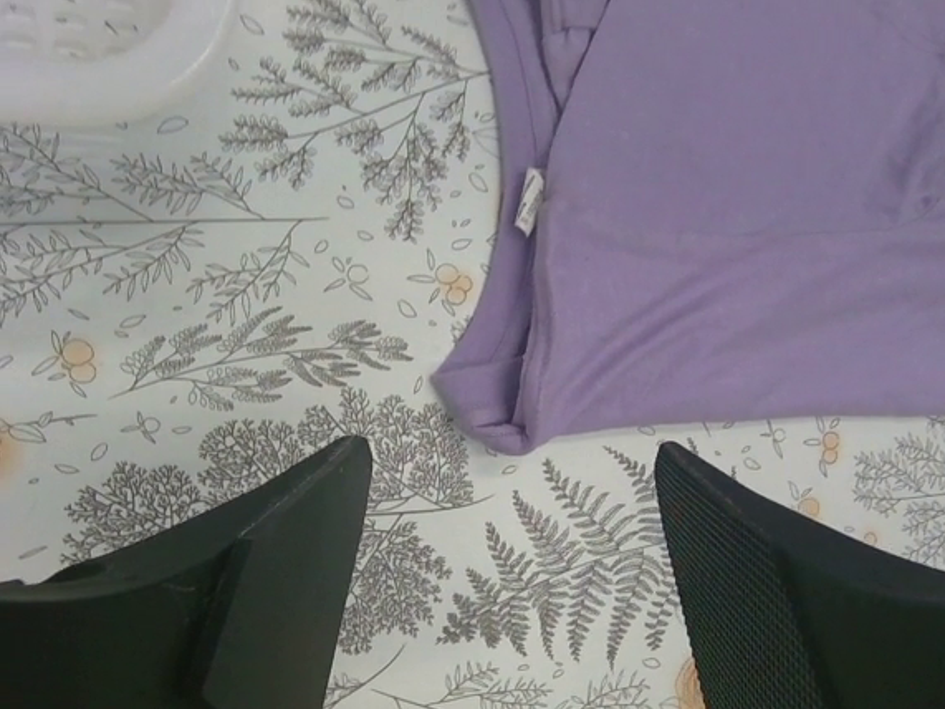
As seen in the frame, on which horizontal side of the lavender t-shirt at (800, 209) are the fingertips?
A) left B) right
A
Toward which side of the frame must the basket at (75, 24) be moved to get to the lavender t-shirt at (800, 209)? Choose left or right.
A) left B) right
B
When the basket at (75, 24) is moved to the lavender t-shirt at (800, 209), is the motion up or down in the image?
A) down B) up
A
